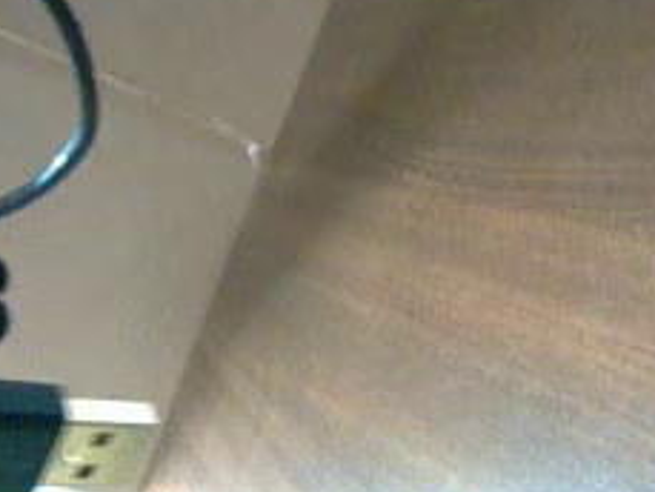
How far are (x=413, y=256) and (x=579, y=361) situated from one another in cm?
21.8

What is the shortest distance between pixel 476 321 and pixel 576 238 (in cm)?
9.2

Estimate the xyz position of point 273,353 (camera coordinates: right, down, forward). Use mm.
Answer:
(-44, 96, 843)

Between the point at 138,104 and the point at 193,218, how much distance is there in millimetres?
131

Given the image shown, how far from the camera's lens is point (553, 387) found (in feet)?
1.563

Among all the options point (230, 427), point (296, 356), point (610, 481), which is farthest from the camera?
point (230, 427)

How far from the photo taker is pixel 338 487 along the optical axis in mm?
649

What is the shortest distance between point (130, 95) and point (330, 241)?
314 mm

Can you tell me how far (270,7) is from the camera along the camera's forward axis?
1027 mm

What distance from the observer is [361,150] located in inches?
32.38

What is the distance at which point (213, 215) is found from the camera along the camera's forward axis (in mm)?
1042

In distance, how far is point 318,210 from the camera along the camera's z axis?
2.833 feet

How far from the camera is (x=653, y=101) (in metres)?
0.483

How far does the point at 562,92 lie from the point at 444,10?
0.229 m

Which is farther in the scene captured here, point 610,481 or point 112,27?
point 112,27

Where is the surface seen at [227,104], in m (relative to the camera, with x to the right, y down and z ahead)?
(-0.102, -0.152, 1.029)

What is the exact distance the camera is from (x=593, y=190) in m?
0.504

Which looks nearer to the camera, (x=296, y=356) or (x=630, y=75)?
(x=630, y=75)

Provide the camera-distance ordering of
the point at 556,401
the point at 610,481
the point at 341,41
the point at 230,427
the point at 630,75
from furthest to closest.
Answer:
the point at 341,41 → the point at 230,427 → the point at 630,75 → the point at 556,401 → the point at 610,481

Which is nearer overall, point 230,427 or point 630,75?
point 630,75

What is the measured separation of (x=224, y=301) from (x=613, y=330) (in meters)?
0.609

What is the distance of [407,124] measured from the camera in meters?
0.754

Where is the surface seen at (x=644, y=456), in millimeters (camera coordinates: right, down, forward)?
(144, 96, 403)
